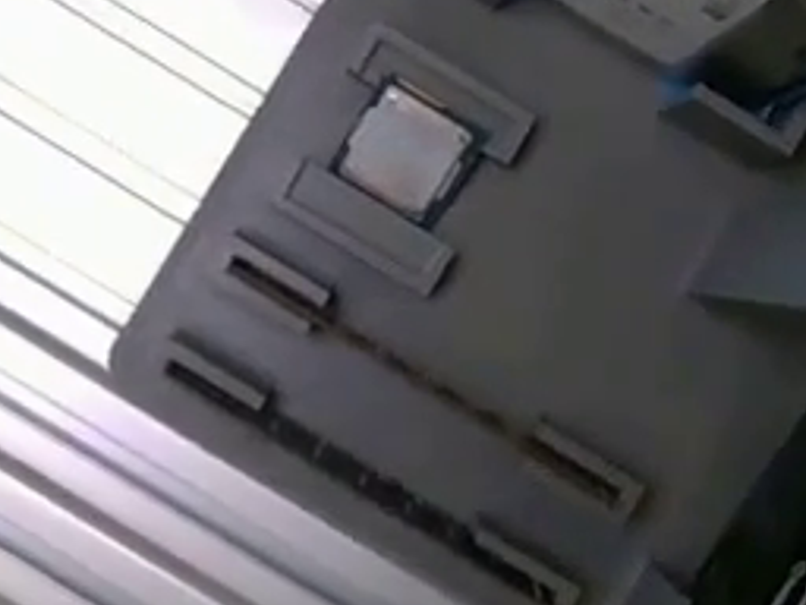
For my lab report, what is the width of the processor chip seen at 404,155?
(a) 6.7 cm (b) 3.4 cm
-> (b) 3.4 cm
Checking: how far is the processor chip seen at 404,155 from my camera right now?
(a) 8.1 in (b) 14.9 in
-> (b) 14.9 in
